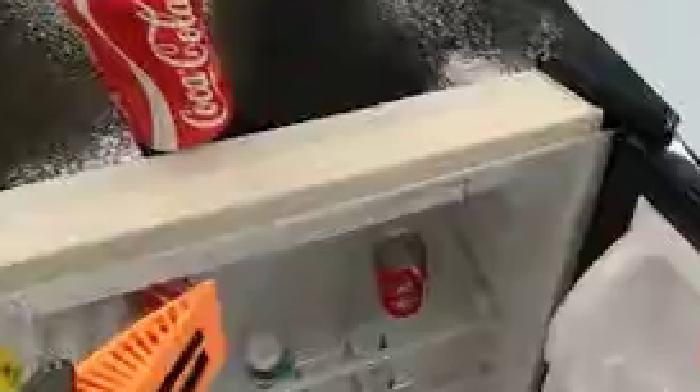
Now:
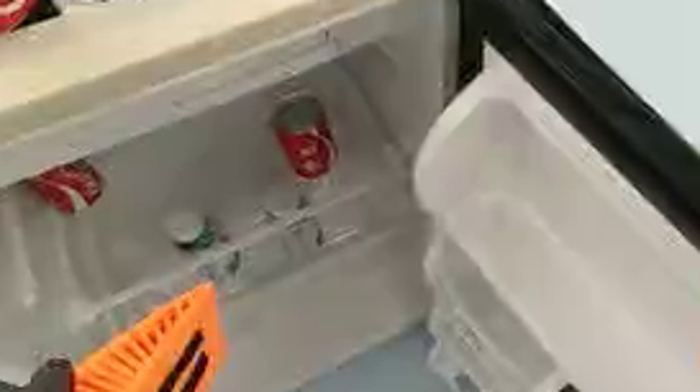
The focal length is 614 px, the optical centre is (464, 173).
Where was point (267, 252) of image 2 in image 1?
[334, 391]
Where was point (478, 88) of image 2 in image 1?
[629, 242]
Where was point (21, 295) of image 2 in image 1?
out of view
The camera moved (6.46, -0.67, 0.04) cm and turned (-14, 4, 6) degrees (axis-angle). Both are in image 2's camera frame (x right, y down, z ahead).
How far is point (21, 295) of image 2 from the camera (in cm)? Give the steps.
In image 1: out of view, so can't triangulate
Depth by eye: about 56.5 cm
